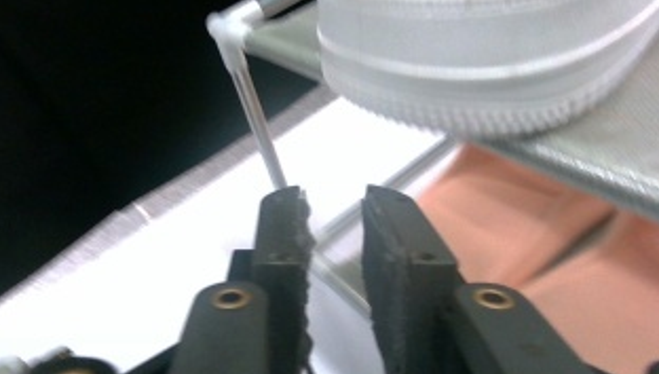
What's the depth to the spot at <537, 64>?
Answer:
The spot at <537, 64> sits about 106 mm away.
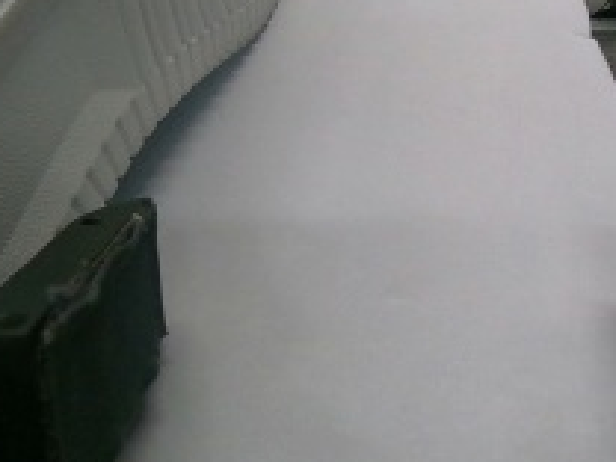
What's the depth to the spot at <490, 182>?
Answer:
The spot at <490, 182> sits about 127 mm away.
